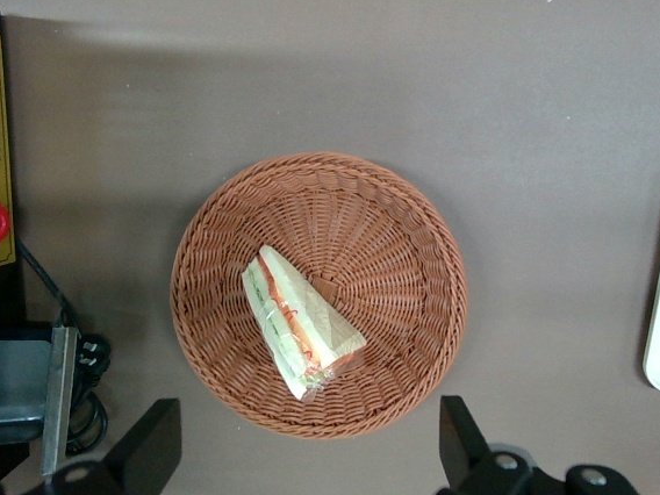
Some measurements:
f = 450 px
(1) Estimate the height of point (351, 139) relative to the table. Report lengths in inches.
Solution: about 0.0 inches
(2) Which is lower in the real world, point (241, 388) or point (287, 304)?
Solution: point (241, 388)
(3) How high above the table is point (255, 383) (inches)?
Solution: about 1.2 inches
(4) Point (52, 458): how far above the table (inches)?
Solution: about 3.1 inches
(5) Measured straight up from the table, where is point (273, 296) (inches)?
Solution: about 2.8 inches
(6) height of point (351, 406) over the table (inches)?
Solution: about 1.4 inches
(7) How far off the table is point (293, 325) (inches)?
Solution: about 3.7 inches
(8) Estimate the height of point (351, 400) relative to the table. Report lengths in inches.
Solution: about 1.2 inches
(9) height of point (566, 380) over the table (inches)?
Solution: about 0.0 inches
